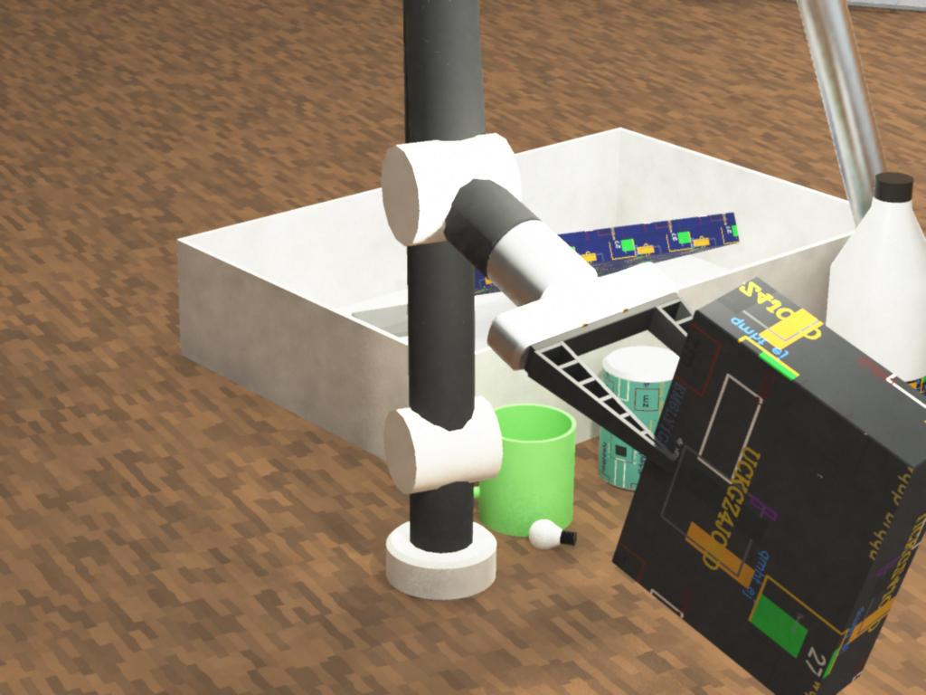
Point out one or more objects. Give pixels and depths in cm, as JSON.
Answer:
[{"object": "bulb", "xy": [550, 535], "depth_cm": 188.0}, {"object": "box", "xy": [780, 493], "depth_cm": 131.7}]

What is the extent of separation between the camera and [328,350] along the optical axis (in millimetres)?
2075

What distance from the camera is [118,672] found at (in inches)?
66.95

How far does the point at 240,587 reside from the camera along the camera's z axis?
71.86 inches

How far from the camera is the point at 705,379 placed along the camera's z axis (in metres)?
1.325

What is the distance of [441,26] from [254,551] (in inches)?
20.44

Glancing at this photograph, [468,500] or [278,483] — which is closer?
[468,500]

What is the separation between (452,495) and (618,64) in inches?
63.37

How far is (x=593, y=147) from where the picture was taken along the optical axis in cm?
256.5

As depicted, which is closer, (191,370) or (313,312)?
(313,312)

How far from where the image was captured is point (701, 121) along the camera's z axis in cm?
303.9

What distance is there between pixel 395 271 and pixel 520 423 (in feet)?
1.638

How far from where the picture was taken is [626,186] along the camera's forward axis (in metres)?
2.601

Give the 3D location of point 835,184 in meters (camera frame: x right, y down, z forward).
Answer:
(0.452, -0.198, 2.801)

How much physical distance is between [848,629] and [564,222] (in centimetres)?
128.3

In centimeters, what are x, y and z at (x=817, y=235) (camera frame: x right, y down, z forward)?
(36.8, -11.6, 239.9)

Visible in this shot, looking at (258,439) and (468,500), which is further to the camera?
(258,439)

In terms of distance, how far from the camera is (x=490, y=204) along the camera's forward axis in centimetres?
148.6
